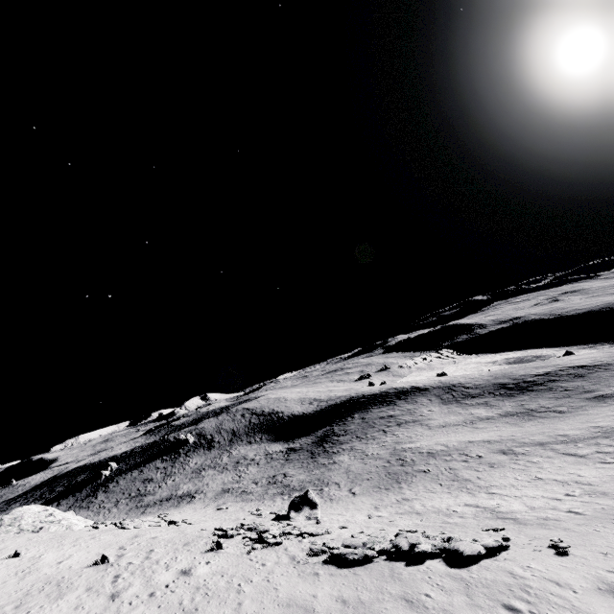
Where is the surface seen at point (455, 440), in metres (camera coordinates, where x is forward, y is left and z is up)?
(41.59, -20.08, -18.13)

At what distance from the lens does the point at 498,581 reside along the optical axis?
1195 cm

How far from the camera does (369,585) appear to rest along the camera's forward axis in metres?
12.9

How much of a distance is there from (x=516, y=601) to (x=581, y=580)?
2768 mm

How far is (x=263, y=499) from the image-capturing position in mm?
42094

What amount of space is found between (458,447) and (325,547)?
27.7 meters

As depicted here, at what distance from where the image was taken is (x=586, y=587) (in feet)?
36.0

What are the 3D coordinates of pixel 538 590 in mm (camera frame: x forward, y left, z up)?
(11188, -8443, -10331)

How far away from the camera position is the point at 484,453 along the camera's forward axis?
34.1 metres

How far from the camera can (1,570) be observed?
61.3 feet

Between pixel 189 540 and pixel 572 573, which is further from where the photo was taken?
pixel 189 540

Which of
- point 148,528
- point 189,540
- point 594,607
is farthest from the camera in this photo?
point 148,528

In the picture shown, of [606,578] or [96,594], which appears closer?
[606,578]

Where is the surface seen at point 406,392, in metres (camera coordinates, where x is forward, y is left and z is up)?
(78.00, -25.23, -21.82)

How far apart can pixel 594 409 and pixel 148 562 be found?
52.3 meters

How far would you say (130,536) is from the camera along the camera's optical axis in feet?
80.4

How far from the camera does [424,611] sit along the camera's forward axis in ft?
36.1

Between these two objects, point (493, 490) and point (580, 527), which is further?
point (493, 490)

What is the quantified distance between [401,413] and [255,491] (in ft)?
108

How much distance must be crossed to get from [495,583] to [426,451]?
30.0m

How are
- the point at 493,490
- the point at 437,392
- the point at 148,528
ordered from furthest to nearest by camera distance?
1. the point at 437,392
2. the point at 148,528
3. the point at 493,490

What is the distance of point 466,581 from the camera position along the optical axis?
40.1 ft

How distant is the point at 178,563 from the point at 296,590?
8.49m
